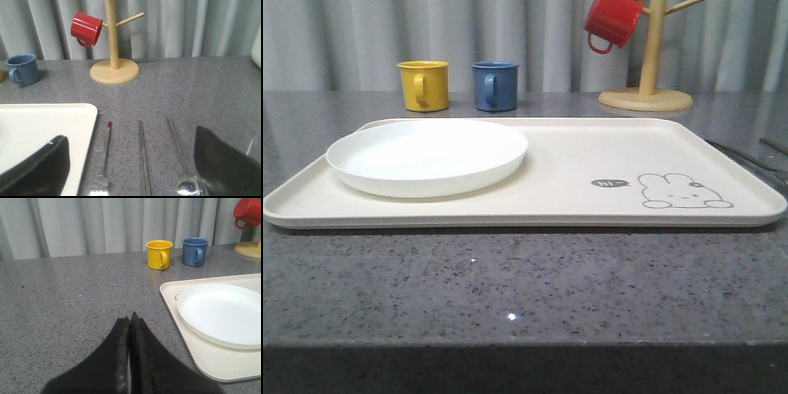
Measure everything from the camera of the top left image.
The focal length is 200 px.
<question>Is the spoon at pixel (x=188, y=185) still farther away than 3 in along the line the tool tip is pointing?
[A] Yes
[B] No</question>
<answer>[A]</answer>
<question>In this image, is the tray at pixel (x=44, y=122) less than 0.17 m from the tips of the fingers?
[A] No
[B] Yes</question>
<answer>[A]</answer>
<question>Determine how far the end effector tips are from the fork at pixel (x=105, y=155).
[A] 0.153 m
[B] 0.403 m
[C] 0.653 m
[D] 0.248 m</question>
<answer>[D]</answer>
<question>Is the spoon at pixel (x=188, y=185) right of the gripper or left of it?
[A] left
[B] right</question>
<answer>[B]</answer>
